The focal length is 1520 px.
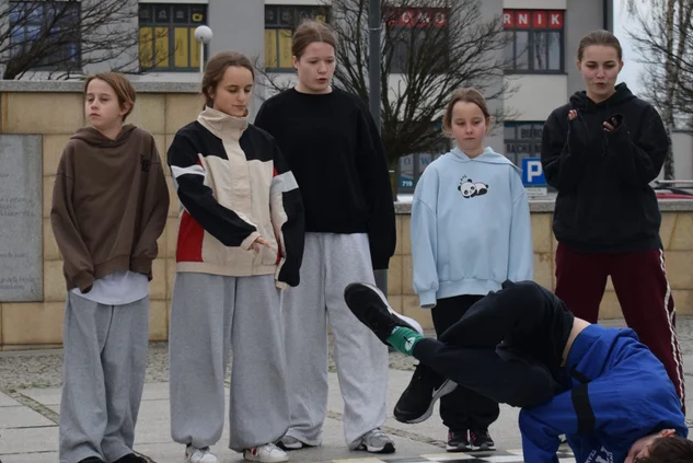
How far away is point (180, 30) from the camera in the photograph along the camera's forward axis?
48910mm

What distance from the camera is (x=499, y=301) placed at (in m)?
5.81

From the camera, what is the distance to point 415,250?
7557 millimetres

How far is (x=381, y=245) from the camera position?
7.72 metres

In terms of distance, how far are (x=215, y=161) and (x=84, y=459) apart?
4.94ft

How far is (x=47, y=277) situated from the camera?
13542 mm

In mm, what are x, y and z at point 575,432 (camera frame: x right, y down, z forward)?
(827, 728, 5545)

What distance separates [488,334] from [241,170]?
6.18 feet

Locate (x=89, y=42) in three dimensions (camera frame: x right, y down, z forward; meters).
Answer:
(-6.29, -4.63, 36.87)

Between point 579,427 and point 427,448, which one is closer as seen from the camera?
point 579,427

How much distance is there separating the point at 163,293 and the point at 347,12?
27.9 meters

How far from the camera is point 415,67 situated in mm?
38746

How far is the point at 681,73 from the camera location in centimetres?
3599

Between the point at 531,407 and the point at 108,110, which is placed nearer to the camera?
the point at 531,407

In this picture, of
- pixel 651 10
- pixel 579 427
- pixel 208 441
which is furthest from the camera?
pixel 651 10

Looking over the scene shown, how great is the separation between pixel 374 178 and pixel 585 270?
3.77ft

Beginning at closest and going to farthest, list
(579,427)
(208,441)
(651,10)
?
1. (579,427)
2. (208,441)
3. (651,10)

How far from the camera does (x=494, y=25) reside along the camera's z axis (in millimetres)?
43252

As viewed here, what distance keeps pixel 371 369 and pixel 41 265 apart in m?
6.60

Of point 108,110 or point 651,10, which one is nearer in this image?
point 108,110

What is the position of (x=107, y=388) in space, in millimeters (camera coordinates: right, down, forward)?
(-1120, 735, 7109)

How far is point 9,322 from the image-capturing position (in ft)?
44.3

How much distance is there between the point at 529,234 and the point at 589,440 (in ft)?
7.09
